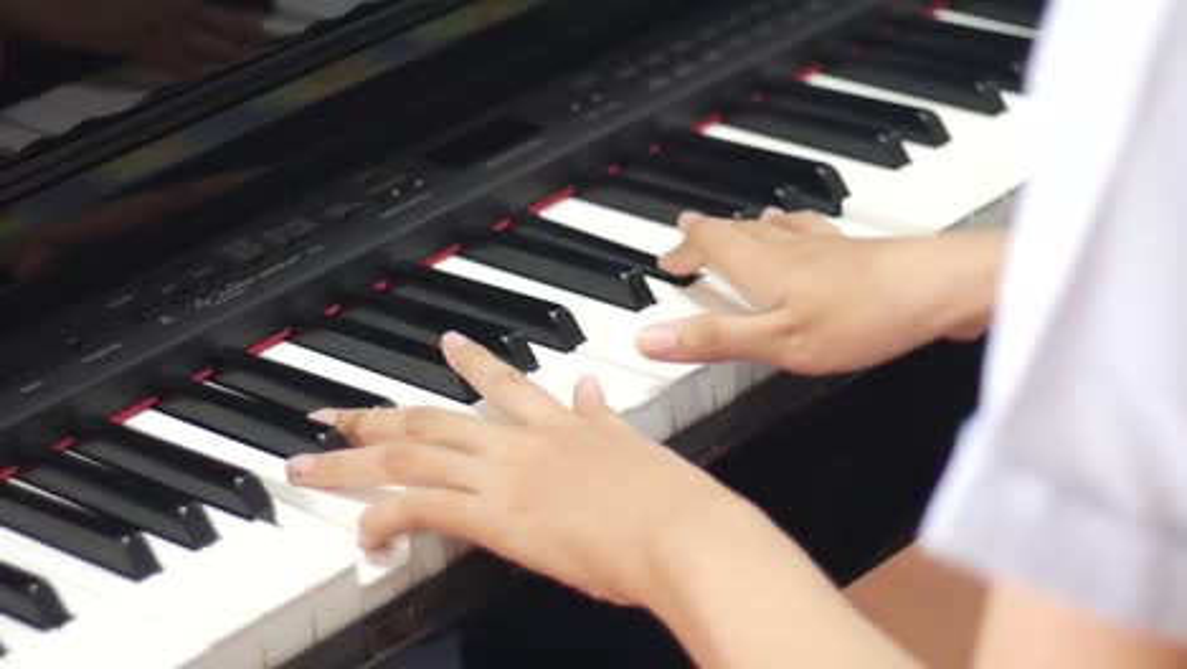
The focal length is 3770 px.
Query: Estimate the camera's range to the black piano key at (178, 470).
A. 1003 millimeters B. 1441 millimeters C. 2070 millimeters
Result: B
